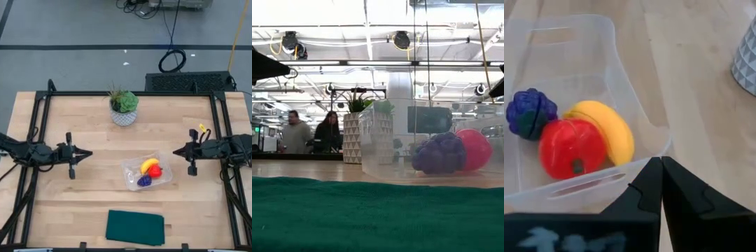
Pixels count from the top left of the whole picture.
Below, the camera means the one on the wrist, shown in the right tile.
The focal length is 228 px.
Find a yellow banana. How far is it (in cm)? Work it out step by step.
Pixel: (611, 126)
Edges: (578, 102), (632, 155)
Span in pixels = sqrt((632 - 578)^2 + (155 - 102)^2) = 76 px
True span ≈ 8.1 cm
Depth = focal length * true span / span in pixels = 228 * 8.1 / 76 = 24.3 cm
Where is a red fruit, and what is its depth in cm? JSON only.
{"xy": [570, 148], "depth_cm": 19.0}
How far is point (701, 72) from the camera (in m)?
0.353
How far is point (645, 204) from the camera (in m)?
0.061
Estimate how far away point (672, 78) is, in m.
0.335
